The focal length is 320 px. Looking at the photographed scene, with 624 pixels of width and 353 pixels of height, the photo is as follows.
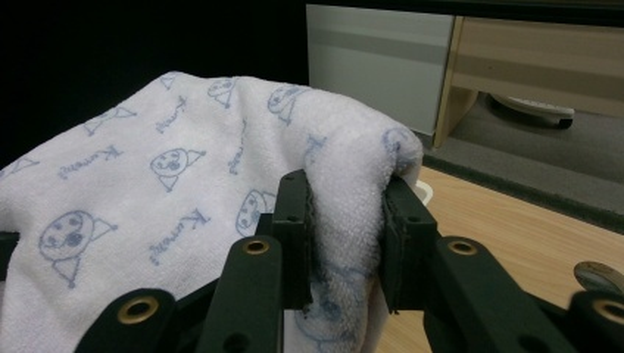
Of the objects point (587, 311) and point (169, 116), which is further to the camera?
point (169, 116)

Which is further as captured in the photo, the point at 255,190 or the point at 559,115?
the point at 559,115

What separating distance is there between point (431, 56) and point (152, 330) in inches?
55.78

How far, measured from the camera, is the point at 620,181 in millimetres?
1237

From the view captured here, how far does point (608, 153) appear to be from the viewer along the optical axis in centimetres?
137.1

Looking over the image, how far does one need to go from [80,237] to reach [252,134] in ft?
0.25

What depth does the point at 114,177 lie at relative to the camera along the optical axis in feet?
0.47

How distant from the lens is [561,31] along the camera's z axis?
1031 millimetres

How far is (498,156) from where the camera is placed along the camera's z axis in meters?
1.42

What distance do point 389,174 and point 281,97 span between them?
65 millimetres

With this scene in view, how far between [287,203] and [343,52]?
149.3 cm

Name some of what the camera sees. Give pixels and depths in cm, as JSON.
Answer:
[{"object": "towel", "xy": [149, 183], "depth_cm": 13.9}]

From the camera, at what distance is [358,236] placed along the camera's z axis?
0.09m

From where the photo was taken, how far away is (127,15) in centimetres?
89.8

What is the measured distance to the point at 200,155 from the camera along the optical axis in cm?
14.8

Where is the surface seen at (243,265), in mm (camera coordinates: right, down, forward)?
(-14, 18, 64)

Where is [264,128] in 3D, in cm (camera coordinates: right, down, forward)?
(-2.0, -2.0, 13.5)
